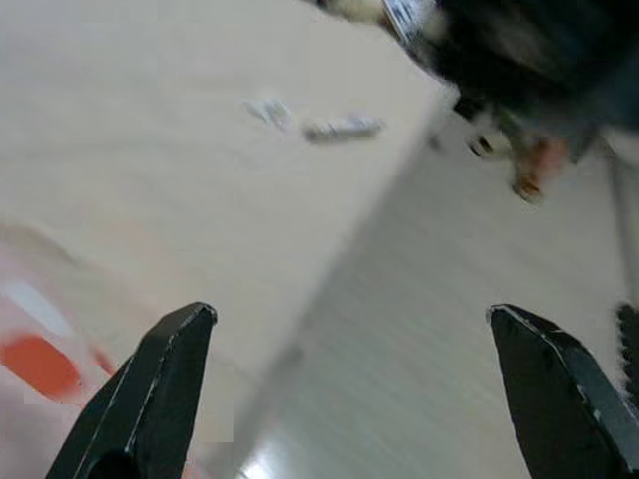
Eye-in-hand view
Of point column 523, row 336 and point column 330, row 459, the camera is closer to point column 523, row 336.
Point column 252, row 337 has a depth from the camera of 18.7 inches.
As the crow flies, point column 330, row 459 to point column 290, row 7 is 34.8 inches.
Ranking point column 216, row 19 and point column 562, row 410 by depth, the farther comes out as point column 216, row 19.
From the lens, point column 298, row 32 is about 37.5 inches away.
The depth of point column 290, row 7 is 40.1 inches.
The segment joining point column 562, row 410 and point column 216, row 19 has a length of 35.7 inches.
